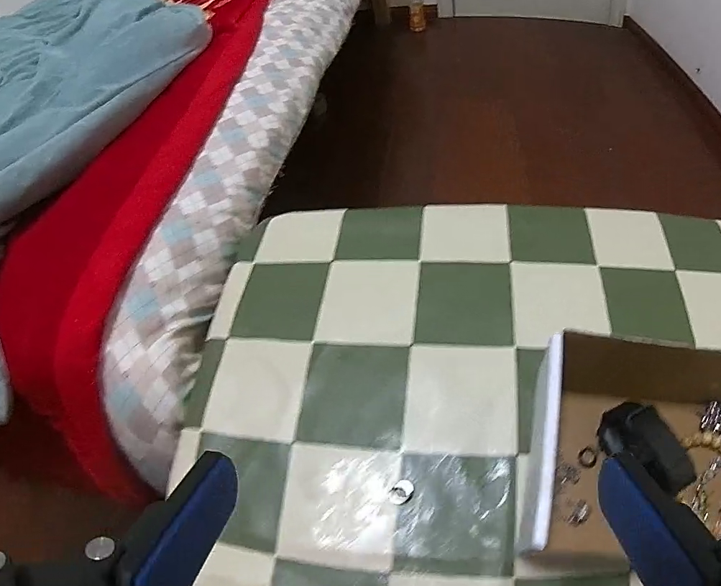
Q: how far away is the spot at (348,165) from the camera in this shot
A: Roughly 1192 millimeters
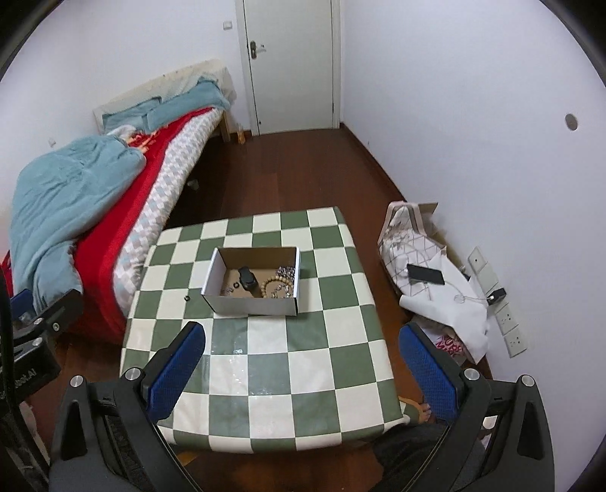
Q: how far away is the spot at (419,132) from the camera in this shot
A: Roughly 947 millimeters
